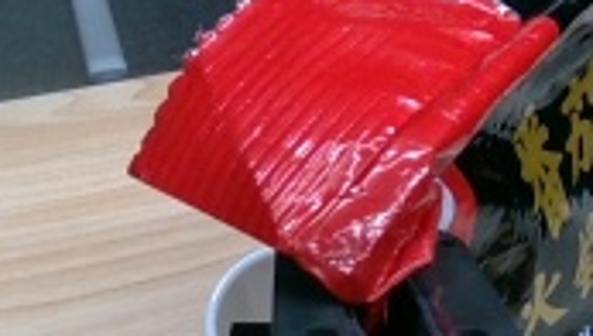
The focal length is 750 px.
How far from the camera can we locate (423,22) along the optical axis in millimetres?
99

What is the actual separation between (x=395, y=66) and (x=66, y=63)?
1.440 m

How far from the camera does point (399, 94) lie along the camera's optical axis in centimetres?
9.4

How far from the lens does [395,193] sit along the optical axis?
3.44 inches

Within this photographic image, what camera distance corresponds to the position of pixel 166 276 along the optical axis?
299 millimetres

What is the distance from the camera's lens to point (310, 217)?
0.288 feet

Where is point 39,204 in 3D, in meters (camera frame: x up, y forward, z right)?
(-0.016, 0.321, -0.111)

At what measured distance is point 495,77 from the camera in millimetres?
93

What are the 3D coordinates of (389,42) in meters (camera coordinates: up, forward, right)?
(0.016, 0.098, 0.012)

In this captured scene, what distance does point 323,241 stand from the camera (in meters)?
0.086

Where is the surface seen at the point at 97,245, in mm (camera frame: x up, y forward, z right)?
(-32, 307, -83)

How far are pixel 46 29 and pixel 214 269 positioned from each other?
1340mm

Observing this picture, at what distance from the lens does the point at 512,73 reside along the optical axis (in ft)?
0.307

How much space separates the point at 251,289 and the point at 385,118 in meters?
0.109

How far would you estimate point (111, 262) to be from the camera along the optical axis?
0.301m

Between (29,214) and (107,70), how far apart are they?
1127 mm
